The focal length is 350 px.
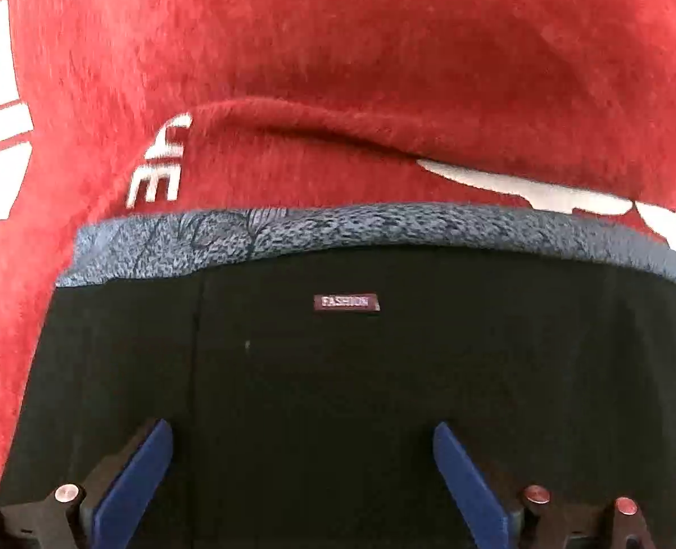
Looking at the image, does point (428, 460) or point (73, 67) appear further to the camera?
point (73, 67)

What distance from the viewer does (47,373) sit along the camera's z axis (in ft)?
0.352

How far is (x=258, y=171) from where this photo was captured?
0.598ft

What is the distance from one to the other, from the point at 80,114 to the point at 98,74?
0.035 meters

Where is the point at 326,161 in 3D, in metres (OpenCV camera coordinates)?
(-0.006, -0.063, 0.188)

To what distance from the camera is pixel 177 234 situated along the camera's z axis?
0.455ft

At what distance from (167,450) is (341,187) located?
0.145 metres

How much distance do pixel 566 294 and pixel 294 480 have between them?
0.143 m

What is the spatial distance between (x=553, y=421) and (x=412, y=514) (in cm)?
7.0

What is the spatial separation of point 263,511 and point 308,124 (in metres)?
0.185

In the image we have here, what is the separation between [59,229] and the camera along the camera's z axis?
170 millimetres

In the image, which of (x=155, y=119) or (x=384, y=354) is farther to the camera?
(x=155, y=119)

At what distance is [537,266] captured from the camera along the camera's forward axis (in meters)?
0.147

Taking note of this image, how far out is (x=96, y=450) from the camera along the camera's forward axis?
93 mm

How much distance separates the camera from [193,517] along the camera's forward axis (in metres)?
0.087

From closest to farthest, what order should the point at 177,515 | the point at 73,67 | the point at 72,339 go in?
the point at 177,515 → the point at 72,339 → the point at 73,67

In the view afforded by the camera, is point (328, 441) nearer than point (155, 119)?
Yes

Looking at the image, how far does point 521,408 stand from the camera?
4.56 inches

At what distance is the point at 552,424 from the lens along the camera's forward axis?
114 mm

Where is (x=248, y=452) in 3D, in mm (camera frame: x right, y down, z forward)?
(-29, 58, 101)

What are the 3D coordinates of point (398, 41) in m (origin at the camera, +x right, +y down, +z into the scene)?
(0.033, -0.117, 0.145)

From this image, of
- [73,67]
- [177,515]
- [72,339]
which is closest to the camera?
[177,515]

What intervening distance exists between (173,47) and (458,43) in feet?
0.490
